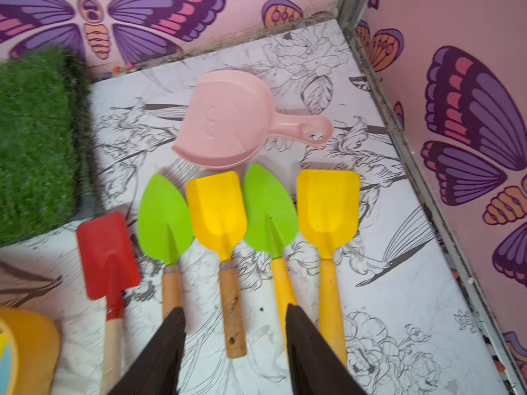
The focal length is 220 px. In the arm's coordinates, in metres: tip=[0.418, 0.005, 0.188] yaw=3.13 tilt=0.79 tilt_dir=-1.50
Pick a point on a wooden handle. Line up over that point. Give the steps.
Wooden handle: pixel (232, 307)
Where the gripper would land: (249, 290)
Gap right in the picture ≈ -0.018 m
Gap up in the picture ≈ -0.014 m
Picture right, in the arm's axes = (cos(yaw), sin(yaw)) = (cos(3.13), sin(3.13)) = (-1.000, 0.012)
Picture up, in the arm's axes = (-sin(yaw), cos(yaw)) = (-0.012, -1.000)
Move = gap right × picture right + gap up × picture up = -0.018 × (-1.000, 0.012) + (-0.014) × (-0.012, -1.000) = (0.018, 0.014) m
Goal = tip + move = (0.418, 0.005) + (0.018, 0.014) = (0.436, 0.019) m
Length of the move = √(0.018² + 0.014²) = 0.023 m
Lined up to begin with (within 0.02 m)? 0.023 ≥ 0.02, so no
